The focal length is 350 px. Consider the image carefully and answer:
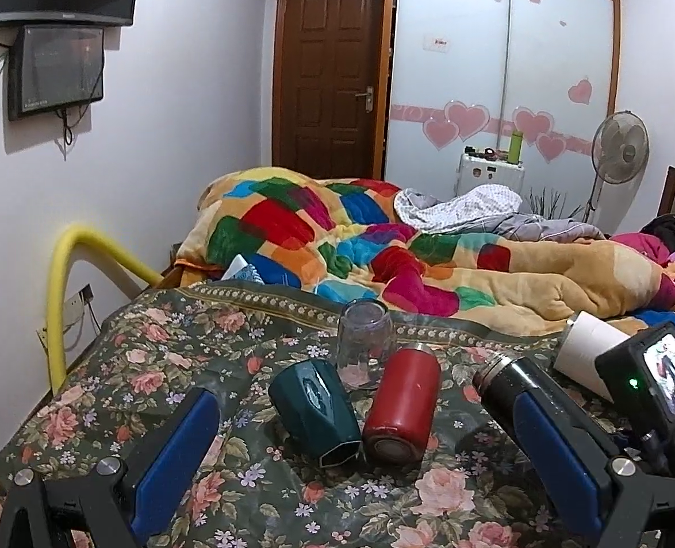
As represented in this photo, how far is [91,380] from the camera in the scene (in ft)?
1.375

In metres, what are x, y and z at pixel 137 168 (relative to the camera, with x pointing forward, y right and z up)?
(1.372, -0.913, 0.484)

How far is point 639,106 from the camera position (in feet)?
4.393

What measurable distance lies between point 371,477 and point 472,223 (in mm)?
807

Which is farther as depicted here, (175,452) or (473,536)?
(473,536)

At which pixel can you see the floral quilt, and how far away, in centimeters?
[309,524], 24.5 centimeters

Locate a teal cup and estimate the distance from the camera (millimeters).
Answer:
[315, 409], 291 millimeters

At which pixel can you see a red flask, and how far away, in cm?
[403,404], 29.6 cm

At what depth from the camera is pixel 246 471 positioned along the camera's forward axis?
291mm

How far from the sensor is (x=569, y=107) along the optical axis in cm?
171.9

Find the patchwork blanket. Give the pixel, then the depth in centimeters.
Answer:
[395,249], 81.5 centimeters

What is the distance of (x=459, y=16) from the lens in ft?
5.392

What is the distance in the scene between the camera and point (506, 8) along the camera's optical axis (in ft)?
5.039

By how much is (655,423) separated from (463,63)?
88.15 inches

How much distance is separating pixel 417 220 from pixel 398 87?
133.2 cm

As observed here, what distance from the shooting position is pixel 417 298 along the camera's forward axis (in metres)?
0.667

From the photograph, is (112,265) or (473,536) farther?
(112,265)

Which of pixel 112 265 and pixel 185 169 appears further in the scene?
pixel 185 169

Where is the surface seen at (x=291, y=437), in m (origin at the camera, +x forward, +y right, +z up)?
(0.327, -0.048, -0.163)

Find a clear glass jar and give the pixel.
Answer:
(363, 343)

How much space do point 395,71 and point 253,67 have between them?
118.0 centimetres

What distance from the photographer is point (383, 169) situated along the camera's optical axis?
217.9 centimetres
